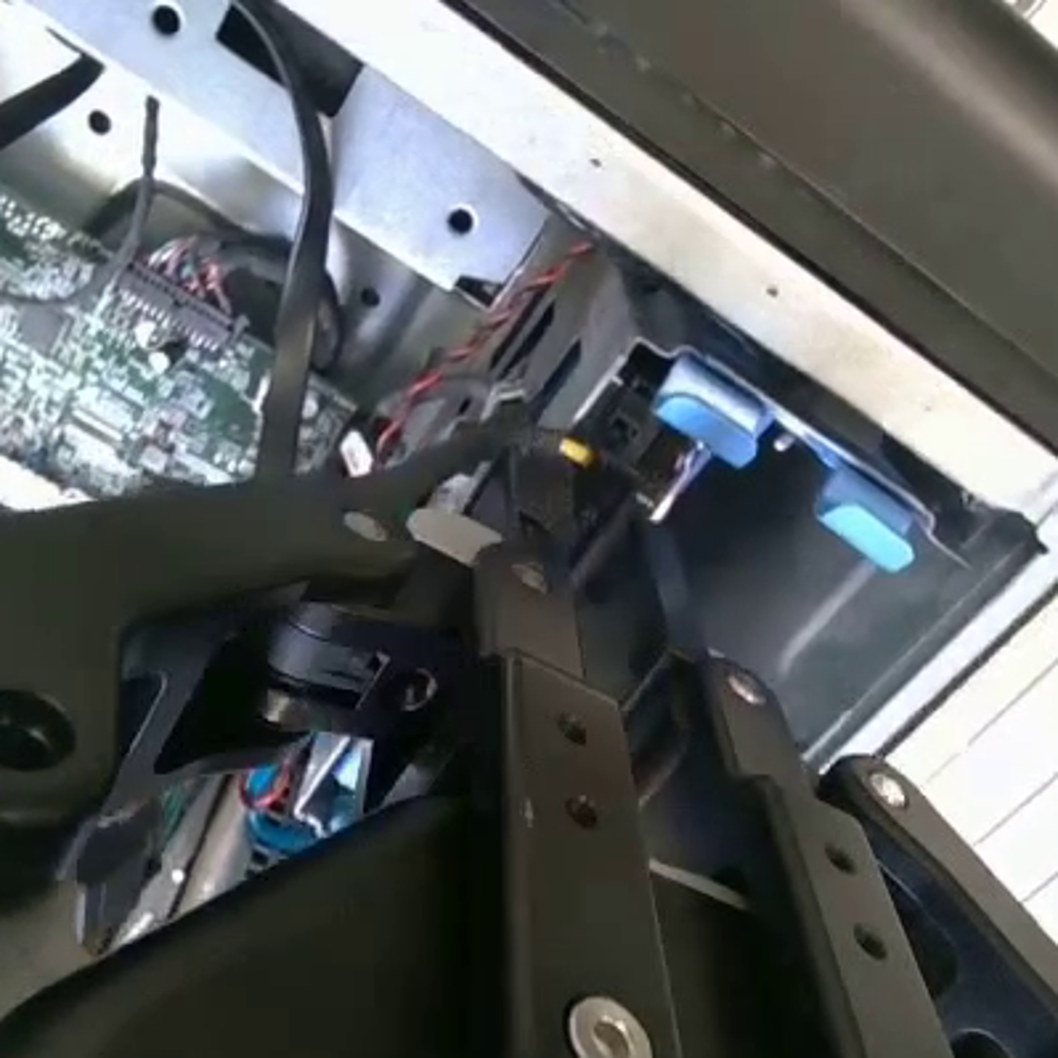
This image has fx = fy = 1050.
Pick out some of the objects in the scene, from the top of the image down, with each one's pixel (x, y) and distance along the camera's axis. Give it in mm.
- black cable: [117, 205], 281 mm
- blue plastic latch: [693, 399], 153 mm
- blue plastic latch: [860, 513], 160 mm

